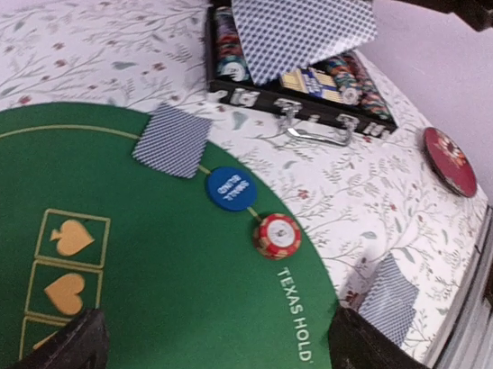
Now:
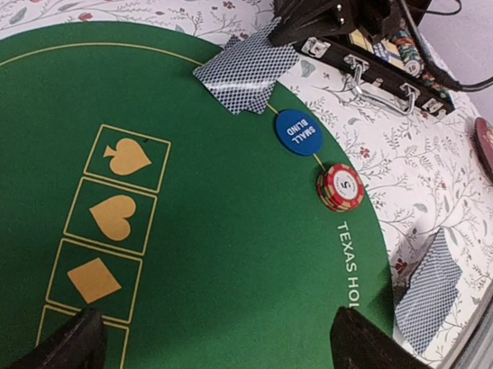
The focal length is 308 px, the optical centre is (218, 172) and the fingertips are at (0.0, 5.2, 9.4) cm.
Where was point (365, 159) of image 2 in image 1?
[304, 201]
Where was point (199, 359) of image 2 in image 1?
out of view
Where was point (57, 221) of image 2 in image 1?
[18, 302]
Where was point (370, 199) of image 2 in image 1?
[311, 240]
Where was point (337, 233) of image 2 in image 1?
[278, 280]
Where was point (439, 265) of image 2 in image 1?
[391, 289]
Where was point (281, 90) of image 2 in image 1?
[212, 148]
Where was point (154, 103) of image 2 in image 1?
[91, 183]
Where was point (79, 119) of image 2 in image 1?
[26, 206]
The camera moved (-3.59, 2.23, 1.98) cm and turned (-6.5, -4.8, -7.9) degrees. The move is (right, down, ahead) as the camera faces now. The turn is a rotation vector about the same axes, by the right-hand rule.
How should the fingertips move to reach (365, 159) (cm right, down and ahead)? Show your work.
Match in image 1: (304, 201)
Lens distortion: too large to triangulate
Depth by eye ≈ 29.0 cm
Right of the camera ≈ 15.0 cm
Down from the camera ≈ -1.3 cm
From the fingertips = (right, down, depth) - fingertips = (15.0, -1.3, 29.0) - (0.0, 5.2, 9.4) = (15.0, -6.5, 19.6) cm
If I closed now, would that point be between the fingertips? no
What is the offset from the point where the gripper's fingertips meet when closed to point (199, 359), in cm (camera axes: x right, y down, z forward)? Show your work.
Match in image 1: out of view, so can't triangulate
Depth by eye ≈ 17.0 cm
Right of the camera ≈ -1.2 cm
Down from the camera ≈ 11.9 cm
From the fingertips = (right, down, depth) - fingertips = (-1.2, 11.9, 17.0) - (0.0, 5.2, 9.4) = (-1.2, 6.7, 7.6) cm
If I closed now, would that point be between the fingertips? no
